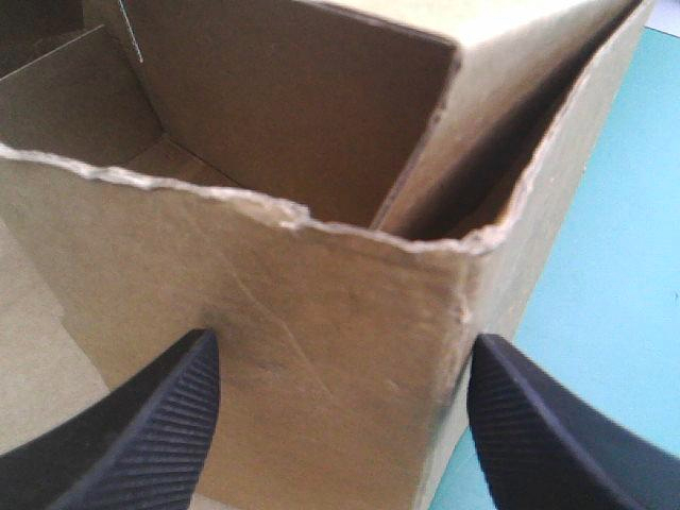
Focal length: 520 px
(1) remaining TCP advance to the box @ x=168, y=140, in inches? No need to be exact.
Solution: 10 in
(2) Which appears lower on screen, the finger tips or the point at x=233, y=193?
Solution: the finger tips
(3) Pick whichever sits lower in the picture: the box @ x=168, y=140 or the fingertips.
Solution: the fingertips
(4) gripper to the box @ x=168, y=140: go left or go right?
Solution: left
